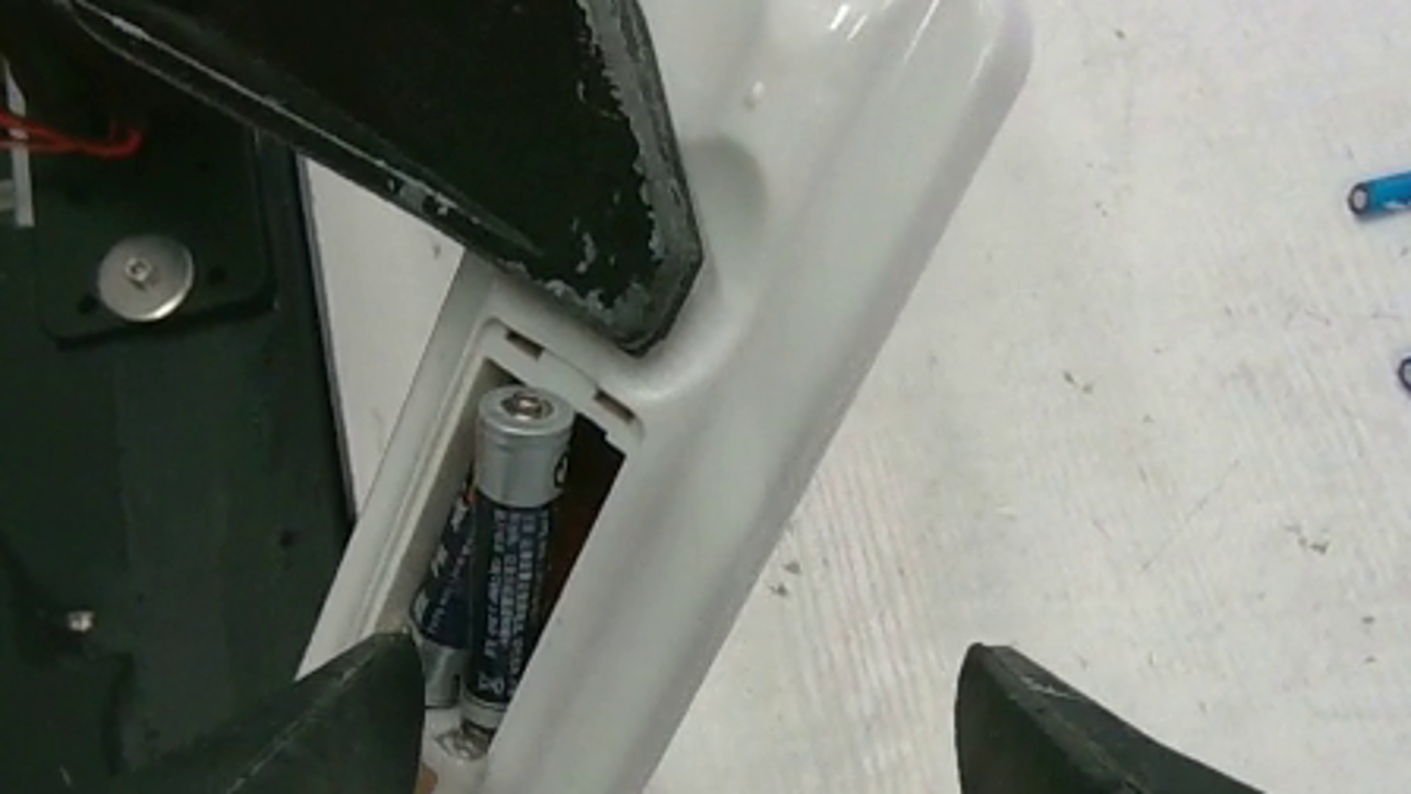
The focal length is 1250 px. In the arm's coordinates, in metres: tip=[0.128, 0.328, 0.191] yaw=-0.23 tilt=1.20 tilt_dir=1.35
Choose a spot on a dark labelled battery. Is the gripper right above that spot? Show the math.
Dark labelled battery: pixel (521, 423)
Where the gripper would land: (684, 671)
Gap right in the picture: about -0.016 m
Gap up in the picture: about 0.021 m
Picture right, in the arm's axes = (cos(yaw), sin(yaw)) = (cos(-0.23), sin(-0.23)) = (0.974, -0.228)
Picture up, in the arm's axes = (-sin(yaw), cos(yaw)) = (0.228, 0.974)
Move = gap right * picture right + gap up * picture up = -0.016 * (0.974, -0.228) + 0.021 * (0.228, 0.974) = (-0.011, 0.024) m
Goal = tip + move = (0.128, 0.328) + (-0.011, 0.024) = (0.117, 0.352) m
Length of the move = sqrt((-0.011)^2 + 0.024^2) = 0.026 m
Lined up (within 0.02 m)? 0.026 >= 0.02, so no
